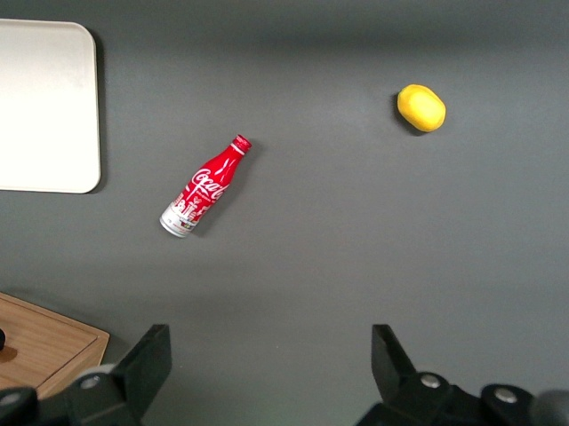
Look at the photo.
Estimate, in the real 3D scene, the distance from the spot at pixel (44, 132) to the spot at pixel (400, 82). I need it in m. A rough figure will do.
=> I'd say 0.59 m.
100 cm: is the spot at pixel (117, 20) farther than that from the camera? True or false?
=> false
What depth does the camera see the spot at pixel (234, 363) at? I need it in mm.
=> 626 mm.
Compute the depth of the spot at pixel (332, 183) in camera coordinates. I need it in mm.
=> Looks like 571 mm.
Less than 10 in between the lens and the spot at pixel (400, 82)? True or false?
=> false
